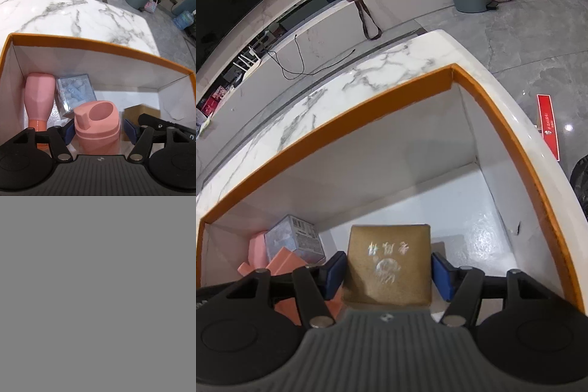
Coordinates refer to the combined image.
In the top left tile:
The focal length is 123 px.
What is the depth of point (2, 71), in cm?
7.4
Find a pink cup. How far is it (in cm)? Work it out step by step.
Location: (98, 127)
Endpoints: (74, 128), (120, 127)
Size in the image = √((120 − 74)² + (128 − 127)²) = 46 px
Physical size ≈ 4.4 cm
Distance from the camera = focal length × physical size / size in the image = 123 × 4.4 / 46 = 11.8 cm
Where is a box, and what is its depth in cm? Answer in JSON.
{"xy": [100, 44], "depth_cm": 11.4}
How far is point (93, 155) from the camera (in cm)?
6.2
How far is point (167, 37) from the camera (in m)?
1.326
